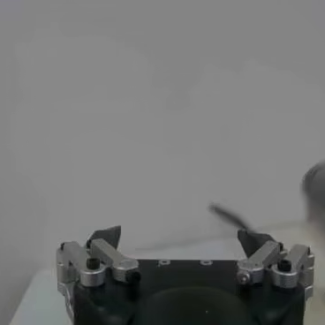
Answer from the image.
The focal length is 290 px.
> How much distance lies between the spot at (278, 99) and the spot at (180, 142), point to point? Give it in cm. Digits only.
20.0
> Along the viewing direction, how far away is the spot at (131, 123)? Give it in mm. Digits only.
513
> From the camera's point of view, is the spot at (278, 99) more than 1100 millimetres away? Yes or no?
No.
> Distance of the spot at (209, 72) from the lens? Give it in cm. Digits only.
50.7
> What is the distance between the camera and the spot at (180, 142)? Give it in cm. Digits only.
54.1
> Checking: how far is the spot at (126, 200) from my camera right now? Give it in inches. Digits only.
22.3
